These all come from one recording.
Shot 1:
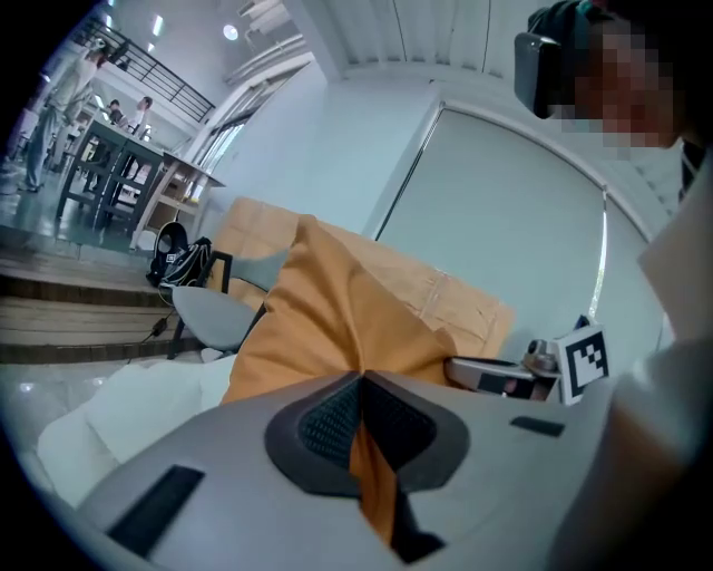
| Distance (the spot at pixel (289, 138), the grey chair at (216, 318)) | 63.3 inches |
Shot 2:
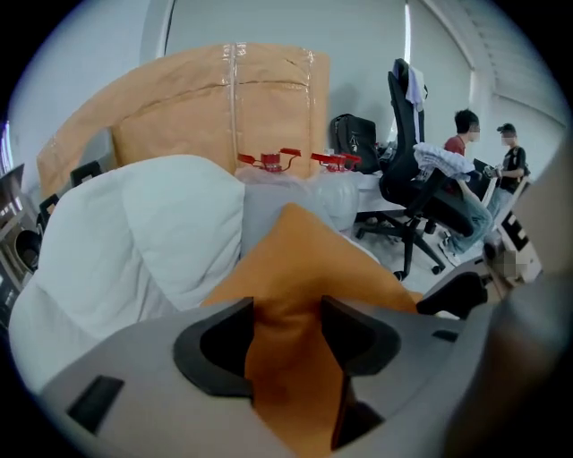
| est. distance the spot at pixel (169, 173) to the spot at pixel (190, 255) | 6.0 inches |
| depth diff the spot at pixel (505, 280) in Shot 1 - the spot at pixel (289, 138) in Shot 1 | -13.5 inches |
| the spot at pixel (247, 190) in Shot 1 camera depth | 47.7 inches |
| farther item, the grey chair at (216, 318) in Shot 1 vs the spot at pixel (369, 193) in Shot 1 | The spot at pixel (369, 193) in Shot 1 |
